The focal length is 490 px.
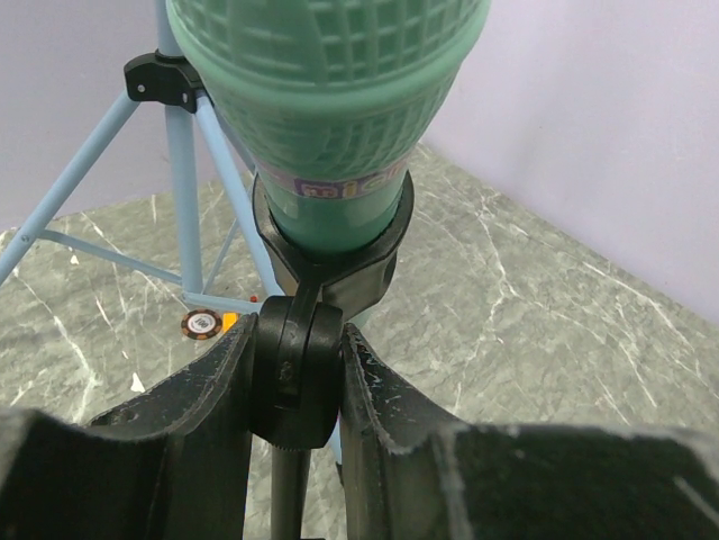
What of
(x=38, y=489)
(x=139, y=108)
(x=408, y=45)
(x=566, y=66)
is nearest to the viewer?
(x=38, y=489)

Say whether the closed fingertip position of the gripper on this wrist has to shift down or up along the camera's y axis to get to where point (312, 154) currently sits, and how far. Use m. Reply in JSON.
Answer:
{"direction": "up", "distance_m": 0.037}

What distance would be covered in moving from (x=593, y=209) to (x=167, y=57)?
2.045 ft

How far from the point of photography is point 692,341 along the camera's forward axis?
1.924 feet

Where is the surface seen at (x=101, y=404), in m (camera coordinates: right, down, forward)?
(-0.218, 0.114, 0.391)

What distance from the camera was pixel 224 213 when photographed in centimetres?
62.7

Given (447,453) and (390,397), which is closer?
(447,453)

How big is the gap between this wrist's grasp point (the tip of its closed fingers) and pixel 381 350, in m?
0.35

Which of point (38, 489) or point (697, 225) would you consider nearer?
point (38, 489)

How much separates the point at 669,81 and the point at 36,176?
29.65 inches

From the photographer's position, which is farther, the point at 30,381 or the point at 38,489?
the point at 30,381

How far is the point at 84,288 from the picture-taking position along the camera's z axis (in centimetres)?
48.6

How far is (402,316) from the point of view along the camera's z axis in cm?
53.4

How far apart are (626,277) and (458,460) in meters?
0.72

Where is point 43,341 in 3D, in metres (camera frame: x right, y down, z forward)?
(-0.295, 0.067, 0.428)

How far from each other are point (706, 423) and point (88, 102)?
2.370 ft

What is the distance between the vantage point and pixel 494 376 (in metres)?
0.49

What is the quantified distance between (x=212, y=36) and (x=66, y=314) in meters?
0.48

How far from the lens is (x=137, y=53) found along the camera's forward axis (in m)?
0.52

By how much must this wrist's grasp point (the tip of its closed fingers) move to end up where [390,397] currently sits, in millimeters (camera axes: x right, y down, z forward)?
(23, 4, -61)

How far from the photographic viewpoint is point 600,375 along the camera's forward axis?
51.8cm

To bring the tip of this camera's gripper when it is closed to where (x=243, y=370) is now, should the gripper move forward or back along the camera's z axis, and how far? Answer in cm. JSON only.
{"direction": "back", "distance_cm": 4.3}

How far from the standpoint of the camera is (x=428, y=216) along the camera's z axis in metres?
0.70

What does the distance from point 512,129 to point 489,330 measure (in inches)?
15.24

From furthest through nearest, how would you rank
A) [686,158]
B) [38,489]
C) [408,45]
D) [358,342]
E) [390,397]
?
1. [686,158]
2. [358,342]
3. [390,397]
4. [408,45]
5. [38,489]

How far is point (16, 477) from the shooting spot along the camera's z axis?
0.03 metres

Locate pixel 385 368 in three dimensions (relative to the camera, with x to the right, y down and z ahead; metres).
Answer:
(0.005, 0.021, 0.104)
